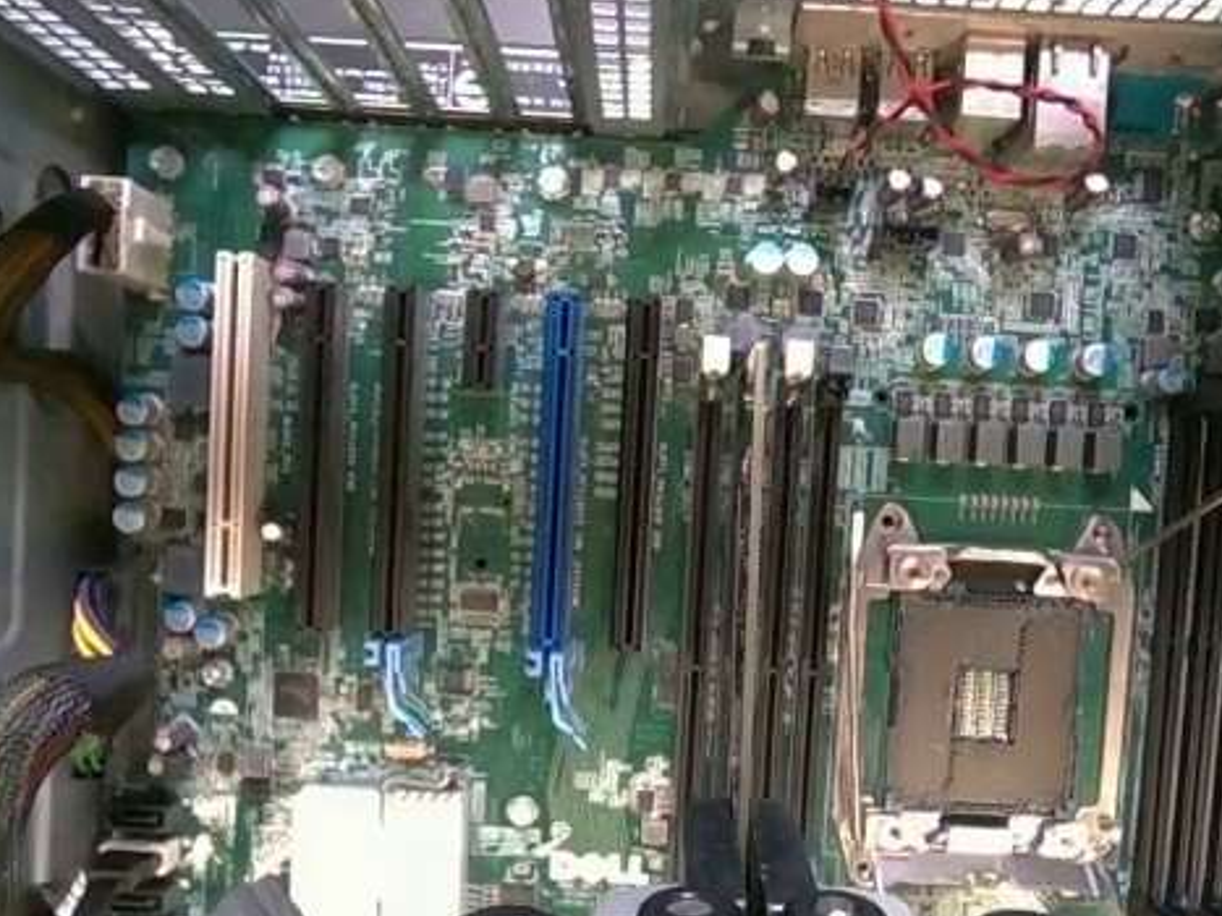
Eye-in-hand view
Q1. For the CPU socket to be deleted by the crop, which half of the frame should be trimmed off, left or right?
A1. right

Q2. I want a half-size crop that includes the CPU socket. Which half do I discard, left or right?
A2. left

